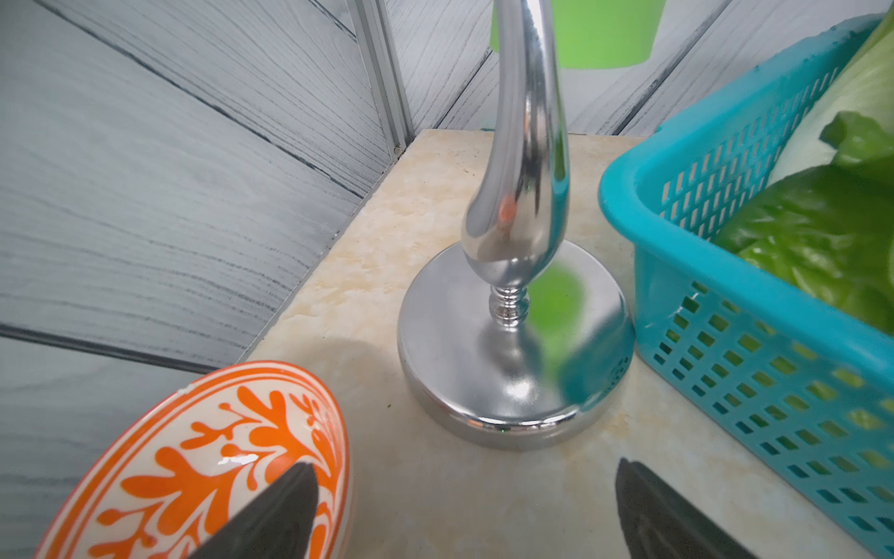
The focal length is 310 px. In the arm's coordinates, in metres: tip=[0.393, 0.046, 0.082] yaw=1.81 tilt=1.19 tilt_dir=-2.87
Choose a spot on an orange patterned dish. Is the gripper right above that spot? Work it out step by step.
Orange patterned dish: pixel (218, 460)
Where the gripper would land: (472, 513)
Error right in the picture ≈ -0.122 m
Error up in the picture ≈ 0.019 m
Picture right, in the arm's axes = (cos(yaw), sin(yaw)) = (cos(1.81), sin(1.81)) = (-0.237, 0.972)
Picture up, in the arm's axes = (-sin(yaw), cos(yaw)) = (-0.972, -0.237)
Move = error right × picture right + error up × picture up = -0.122 × (-0.237, 0.972) + 0.019 × (-0.972, -0.237) = (0.010, -0.123) m
New position = tip + move = (0.393, 0.046) + (0.010, -0.123) = (0.403, -0.077) m
Length of the move = √(0.010² + (-0.123)²) = 0.123 m
Lined up (within 0.02 m)? 0.123 ≥ 0.02, so no
